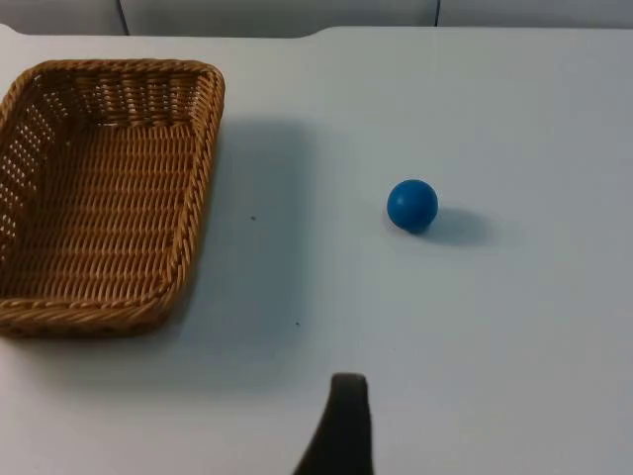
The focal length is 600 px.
What's the range from the camera to the spot at (421, 50)?
Answer: 71.0 centimeters
For this photo, is the spot at (426, 397) or the basket at (100, 199) closer to the camera?
Answer: The spot at (426, 397)
If I'm looking through this camera, how far away is the ball at (412, 205)?
Answer: 49.6 centimeters
If I'm looking through this camera, how far away is the spot at (155, 402)?
Answer: 42.5 centimeters
Depth of the spot at (598, 83) from the viewer?
Answer: 66.1 centimeters
